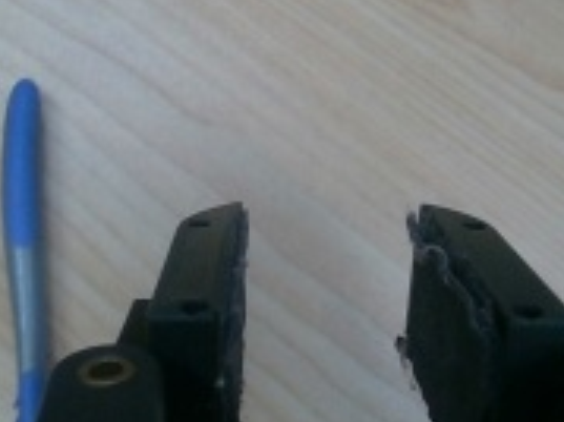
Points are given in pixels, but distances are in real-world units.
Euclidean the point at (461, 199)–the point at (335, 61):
0.059 m
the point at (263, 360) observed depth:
0.181 m
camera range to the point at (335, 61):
0.219 m
